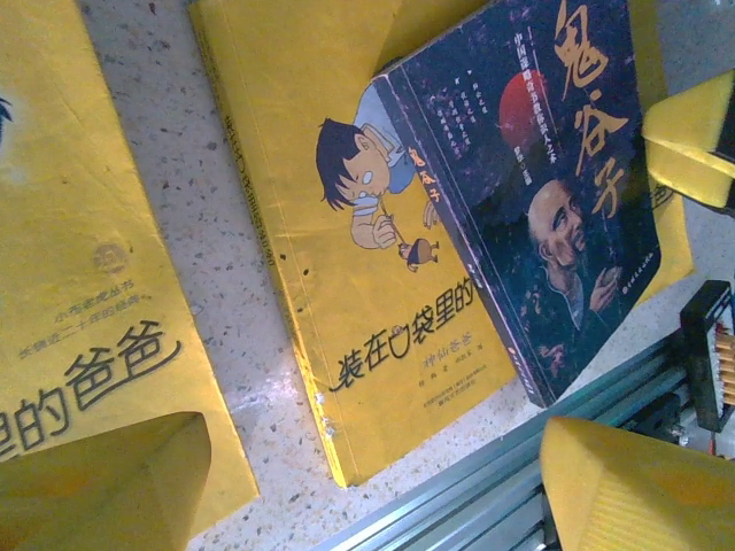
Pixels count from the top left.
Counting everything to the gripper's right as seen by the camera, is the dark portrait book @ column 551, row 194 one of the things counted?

Yes.

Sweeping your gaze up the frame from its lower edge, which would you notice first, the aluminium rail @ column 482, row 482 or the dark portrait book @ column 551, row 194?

The aluminium rail.

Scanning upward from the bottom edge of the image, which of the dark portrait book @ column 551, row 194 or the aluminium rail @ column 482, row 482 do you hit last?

The dark portrait book.

